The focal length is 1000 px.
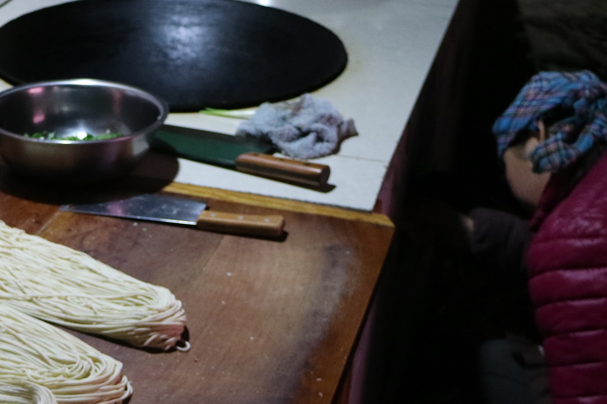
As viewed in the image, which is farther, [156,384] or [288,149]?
[288,149]

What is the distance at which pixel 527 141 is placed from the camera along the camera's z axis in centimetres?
200

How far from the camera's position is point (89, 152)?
1.54m

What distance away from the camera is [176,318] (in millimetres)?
1233

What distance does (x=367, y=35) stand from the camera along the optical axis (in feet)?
7.71

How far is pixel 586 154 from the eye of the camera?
1.84 m

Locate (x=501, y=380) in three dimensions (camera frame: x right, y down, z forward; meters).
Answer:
(0.45, 0.41, 2.32)

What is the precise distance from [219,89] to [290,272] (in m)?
0.65

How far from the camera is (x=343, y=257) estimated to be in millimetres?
1457

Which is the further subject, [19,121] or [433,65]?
[433,65]

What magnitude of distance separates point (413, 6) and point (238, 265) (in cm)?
134

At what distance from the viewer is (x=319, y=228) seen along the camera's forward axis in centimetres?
153

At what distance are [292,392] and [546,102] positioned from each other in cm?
96

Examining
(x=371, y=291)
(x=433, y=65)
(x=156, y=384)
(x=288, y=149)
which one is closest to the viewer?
(x=156, y=384)

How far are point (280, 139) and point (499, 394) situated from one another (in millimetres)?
927

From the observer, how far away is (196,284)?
1.37 metres

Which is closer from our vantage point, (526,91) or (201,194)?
(201,194)

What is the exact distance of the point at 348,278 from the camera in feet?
4.62

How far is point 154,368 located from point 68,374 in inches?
4.7

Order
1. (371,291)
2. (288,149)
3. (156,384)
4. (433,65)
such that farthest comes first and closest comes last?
(433,65), (288,149), (371,291), (156,384)

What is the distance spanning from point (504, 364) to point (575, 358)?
578mm

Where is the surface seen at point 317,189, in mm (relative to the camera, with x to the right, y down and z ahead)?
(22, -20, 1623)

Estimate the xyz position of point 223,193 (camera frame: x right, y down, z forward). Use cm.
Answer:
(-13, -1, 161)
